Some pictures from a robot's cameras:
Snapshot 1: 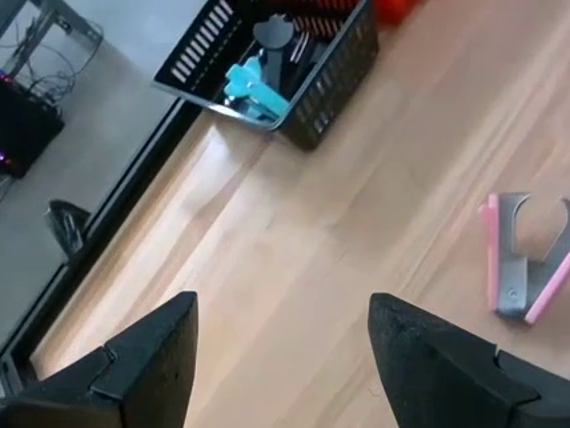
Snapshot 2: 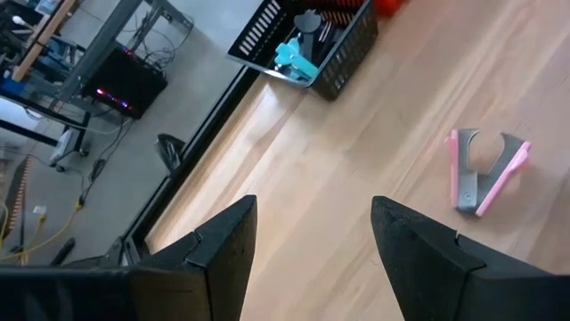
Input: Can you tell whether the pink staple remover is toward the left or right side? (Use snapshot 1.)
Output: right
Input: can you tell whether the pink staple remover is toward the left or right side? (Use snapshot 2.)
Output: right
